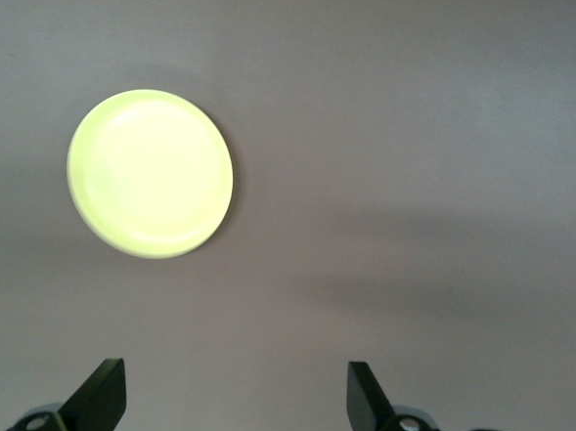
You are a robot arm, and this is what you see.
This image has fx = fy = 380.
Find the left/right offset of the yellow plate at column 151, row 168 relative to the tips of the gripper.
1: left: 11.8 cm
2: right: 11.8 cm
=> 1: left: 11.8 cm
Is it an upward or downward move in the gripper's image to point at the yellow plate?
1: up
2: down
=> 1: up
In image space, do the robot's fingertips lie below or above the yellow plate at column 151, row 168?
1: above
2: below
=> 2: below
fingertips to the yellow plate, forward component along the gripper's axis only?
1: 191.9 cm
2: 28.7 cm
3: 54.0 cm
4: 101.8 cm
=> 2: 28.7 cm
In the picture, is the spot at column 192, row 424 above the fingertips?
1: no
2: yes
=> 1: no
